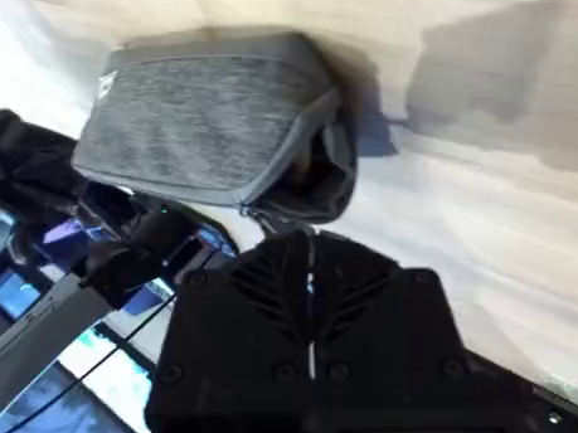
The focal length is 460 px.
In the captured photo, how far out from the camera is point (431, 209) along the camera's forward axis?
0.276 metres

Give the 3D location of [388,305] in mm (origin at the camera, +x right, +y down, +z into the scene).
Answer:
(29, 26, 133)

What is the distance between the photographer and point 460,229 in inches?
10.79

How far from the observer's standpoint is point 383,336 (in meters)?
0.121

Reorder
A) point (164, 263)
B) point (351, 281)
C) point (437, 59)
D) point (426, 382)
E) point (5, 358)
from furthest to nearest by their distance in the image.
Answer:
point (164, 263) → point (5, 358) → point (437, 59) → point (351, 281) → point (426, 382)

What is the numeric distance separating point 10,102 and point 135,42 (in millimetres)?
550

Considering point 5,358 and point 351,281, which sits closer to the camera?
point 351,281

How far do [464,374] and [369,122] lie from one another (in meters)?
0.167

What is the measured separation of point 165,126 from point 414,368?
198 millimetres

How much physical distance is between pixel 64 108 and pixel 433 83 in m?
0.539

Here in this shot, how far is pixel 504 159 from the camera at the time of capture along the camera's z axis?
210mm

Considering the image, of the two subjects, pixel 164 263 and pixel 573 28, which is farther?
pixel 164 263

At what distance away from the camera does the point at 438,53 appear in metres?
0.187

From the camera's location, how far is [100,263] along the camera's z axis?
56.0 centimetres

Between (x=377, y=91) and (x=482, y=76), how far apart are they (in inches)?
2.22

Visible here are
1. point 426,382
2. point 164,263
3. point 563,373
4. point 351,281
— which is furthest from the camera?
point 164,263

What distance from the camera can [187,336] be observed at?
0.125 metres

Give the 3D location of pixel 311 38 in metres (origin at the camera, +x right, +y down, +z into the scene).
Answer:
(0.011, -0.088, 0.227)

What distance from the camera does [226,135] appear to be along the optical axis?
23.2cm

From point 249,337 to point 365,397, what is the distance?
3.7cm

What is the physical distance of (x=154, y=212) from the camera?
0.626 metres

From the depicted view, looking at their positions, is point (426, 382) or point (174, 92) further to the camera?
point (174, 92)

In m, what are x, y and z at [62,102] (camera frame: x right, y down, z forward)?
(-0.285, -0.144, 0.589)
